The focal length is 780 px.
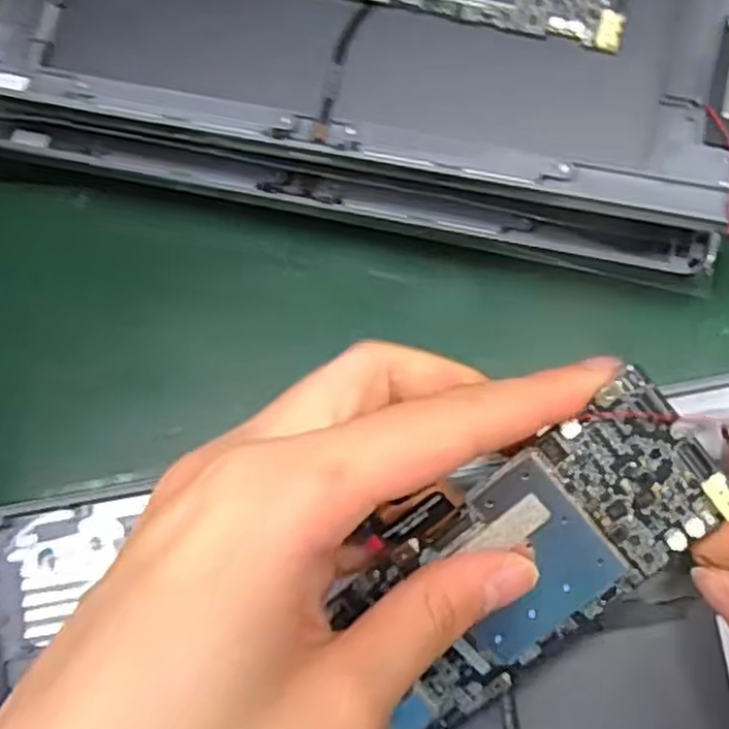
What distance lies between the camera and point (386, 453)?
144 mm

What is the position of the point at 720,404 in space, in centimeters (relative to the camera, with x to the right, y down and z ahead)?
(10.4, 1.2, 20.9)

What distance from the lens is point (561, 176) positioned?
8.29 inches

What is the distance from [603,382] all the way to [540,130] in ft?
0.28

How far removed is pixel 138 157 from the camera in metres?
0.28

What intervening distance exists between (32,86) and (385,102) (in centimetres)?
10.6

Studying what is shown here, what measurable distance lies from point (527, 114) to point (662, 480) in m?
0.11

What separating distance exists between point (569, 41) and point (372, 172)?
0.225 feet

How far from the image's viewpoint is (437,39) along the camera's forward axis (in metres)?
0.23

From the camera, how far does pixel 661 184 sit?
0.20 m

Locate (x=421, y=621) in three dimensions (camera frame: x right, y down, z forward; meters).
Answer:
(0.013, 0.051, 0.153)

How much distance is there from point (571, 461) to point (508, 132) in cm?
9.9

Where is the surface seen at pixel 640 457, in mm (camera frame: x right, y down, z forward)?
(63, 21, 166)

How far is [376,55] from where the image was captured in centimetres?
23.5

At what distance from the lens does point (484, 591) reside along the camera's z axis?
16.4 centimetres

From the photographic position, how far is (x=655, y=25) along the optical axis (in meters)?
0.21

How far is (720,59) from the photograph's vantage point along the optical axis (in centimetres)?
20.5
